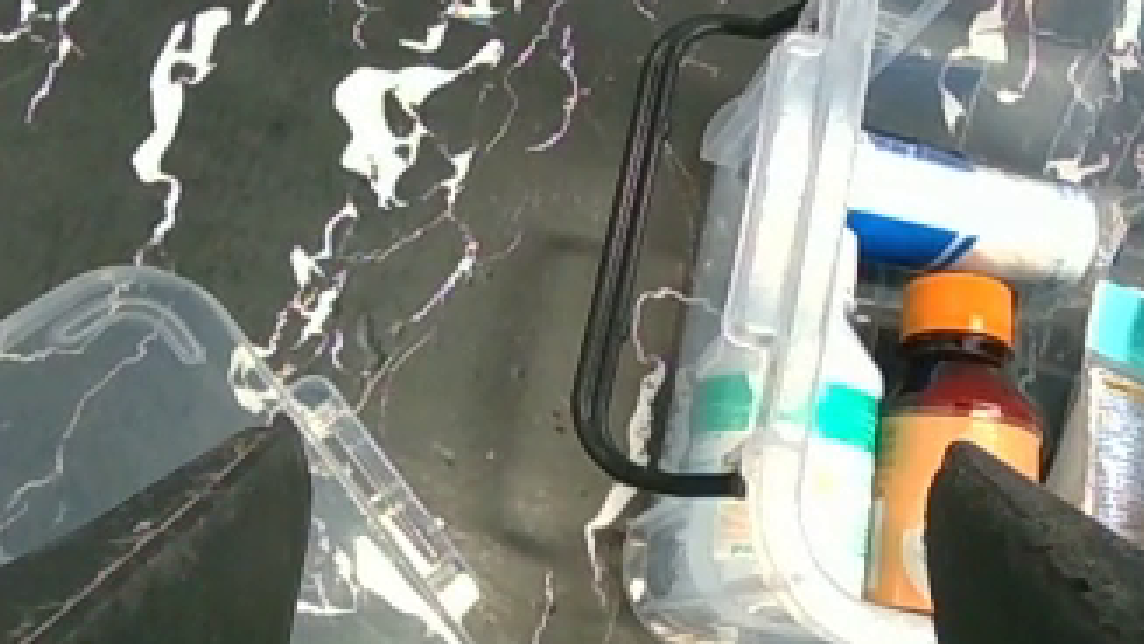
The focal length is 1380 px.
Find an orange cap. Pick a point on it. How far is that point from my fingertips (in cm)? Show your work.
Where the fingertips would meet: pixel (608, 475), depth ≈ 14.9 cm
Orange cap: pixel (974, 306), depth ≈ 35.4 cm
Forward = object depth − fingertip depth = 35.4 − 14.9 = 20.5 cm
Right of the fingertips ≈ 9.2 cm
Down from the fingertips ≈ -1.7 cm
Straight-line distance = √(forward² + right² + down²) = √(20.5² + 9.2² + (-1.7)²) = 22.5 cm
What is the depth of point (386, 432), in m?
0.346
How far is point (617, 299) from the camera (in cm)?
36.6
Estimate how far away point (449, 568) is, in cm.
33.9
